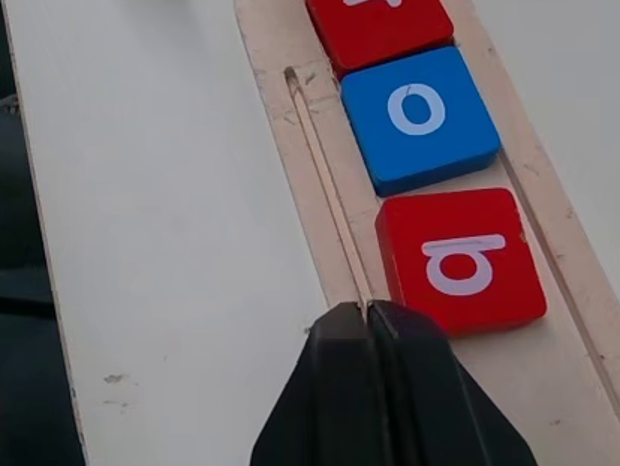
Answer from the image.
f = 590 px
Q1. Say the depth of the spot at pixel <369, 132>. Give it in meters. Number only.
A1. 0.151

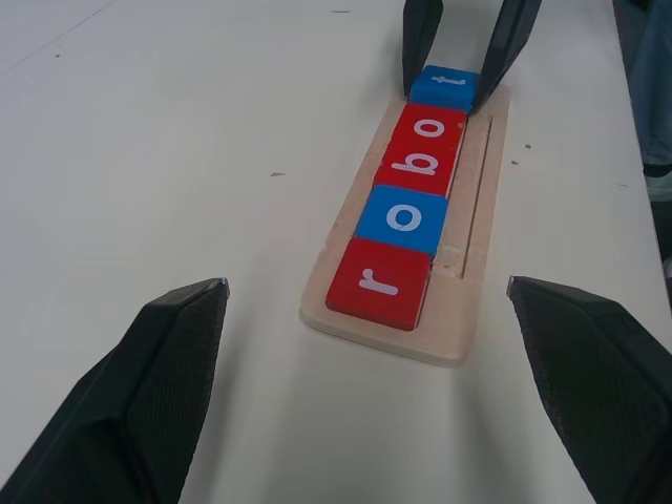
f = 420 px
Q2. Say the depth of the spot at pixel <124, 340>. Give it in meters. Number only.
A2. 0.069

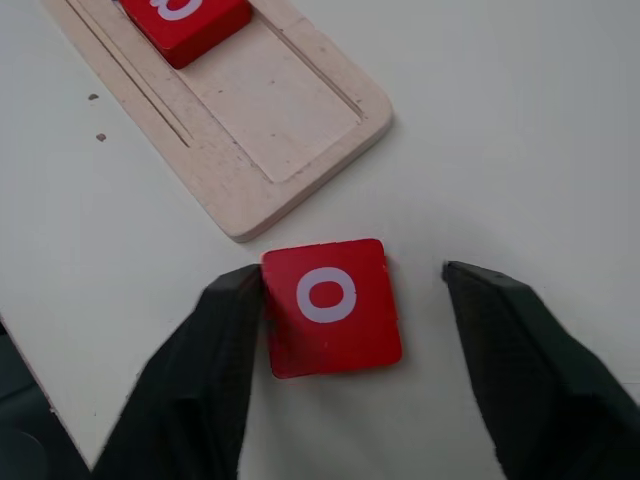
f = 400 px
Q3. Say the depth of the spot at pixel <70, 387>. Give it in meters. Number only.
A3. 0.114

